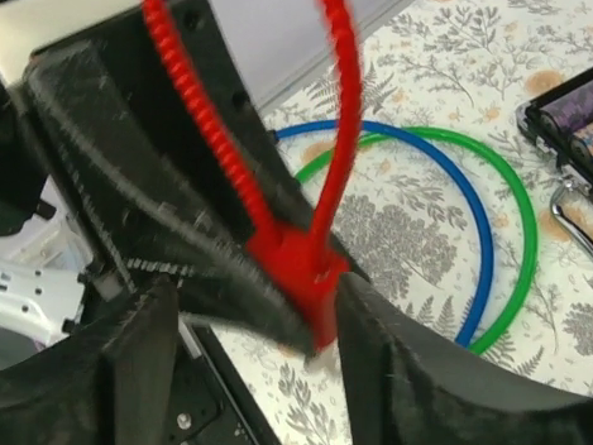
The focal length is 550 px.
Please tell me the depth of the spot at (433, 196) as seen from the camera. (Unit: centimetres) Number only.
59.6

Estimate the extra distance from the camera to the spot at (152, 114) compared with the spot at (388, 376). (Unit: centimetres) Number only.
10.6

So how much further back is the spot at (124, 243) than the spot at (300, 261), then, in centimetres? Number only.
2.8

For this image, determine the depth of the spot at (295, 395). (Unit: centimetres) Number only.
52.7

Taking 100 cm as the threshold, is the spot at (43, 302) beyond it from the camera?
Nope.

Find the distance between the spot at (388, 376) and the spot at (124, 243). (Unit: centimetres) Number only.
13.2

